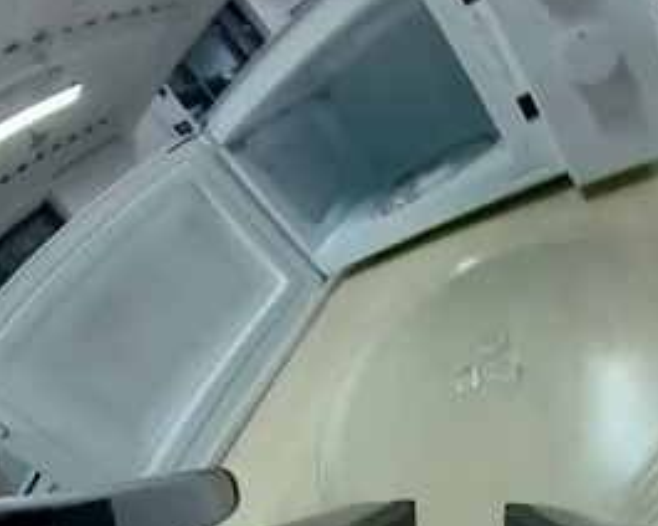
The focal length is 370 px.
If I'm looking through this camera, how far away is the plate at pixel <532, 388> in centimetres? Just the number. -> 17.3
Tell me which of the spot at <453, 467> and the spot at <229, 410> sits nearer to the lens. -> spot at <453, 467>
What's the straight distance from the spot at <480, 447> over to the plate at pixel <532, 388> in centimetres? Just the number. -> 4.4
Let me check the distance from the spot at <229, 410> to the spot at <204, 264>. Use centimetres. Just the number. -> 16.0
